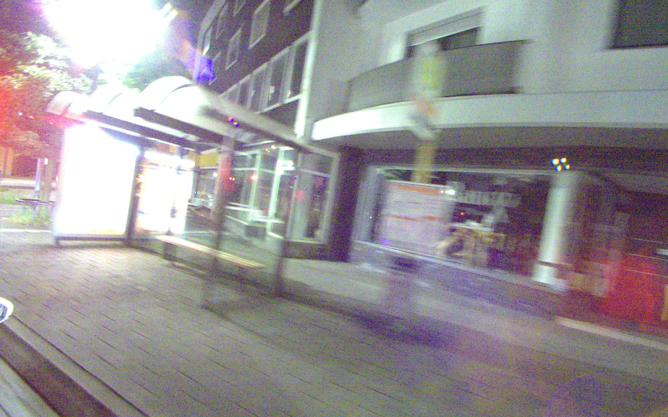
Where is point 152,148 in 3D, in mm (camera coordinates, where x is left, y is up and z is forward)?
(4180, 1515, 7836)

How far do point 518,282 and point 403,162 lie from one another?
379 centimetres

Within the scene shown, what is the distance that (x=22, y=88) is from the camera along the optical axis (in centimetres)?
759

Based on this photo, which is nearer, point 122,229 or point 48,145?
point 122,229

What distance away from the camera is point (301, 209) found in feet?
31.6

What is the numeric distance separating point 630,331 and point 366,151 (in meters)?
6.74

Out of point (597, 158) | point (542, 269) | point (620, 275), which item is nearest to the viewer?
point (597, 158)

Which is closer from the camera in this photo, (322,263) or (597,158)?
(597,158)

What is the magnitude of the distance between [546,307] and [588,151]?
271cm

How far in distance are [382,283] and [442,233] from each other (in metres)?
3.47

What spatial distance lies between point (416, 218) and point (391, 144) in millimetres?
4246

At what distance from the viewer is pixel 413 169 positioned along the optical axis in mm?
9066

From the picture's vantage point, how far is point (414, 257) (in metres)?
4.51

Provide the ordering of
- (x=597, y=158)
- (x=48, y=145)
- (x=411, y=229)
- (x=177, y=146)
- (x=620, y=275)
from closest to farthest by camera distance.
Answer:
(x=411, y=229), (x=597, y=158), (x=177, y=146), (x=620, y=275), (x=48, y=145)

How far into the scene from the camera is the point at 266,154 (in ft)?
39.1

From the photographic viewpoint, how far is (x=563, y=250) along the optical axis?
20.4ft

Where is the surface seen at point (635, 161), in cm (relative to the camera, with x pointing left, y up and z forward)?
(-486, 88, 556)

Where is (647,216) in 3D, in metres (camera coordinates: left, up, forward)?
(-6.62, 0.03, 7.28)

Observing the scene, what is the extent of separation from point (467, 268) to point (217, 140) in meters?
5.50

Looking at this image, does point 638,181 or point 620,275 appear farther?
point 620,275

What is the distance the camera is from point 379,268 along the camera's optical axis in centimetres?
899

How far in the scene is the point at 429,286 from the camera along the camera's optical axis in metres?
7.83

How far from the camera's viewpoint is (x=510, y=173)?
7.26 meters
